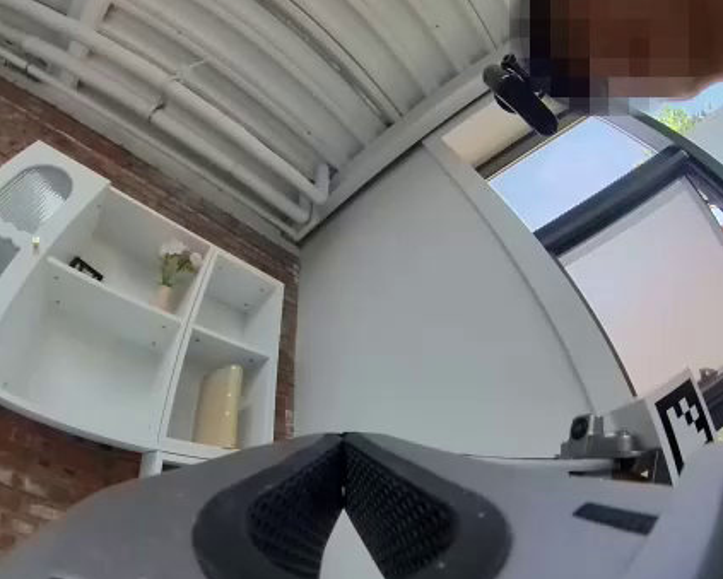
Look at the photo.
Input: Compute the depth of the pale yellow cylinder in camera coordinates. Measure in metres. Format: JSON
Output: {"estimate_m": 0.588}
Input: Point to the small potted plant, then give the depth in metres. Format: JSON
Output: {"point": [173, 269], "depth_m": 0.685}
